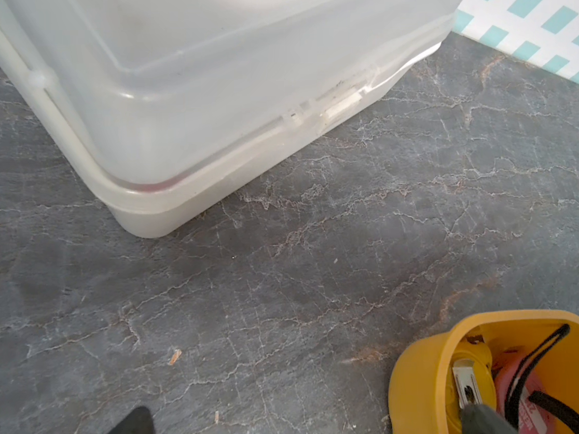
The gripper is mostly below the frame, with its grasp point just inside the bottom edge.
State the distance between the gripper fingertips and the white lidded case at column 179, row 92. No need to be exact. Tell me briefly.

approx 10 centimeters

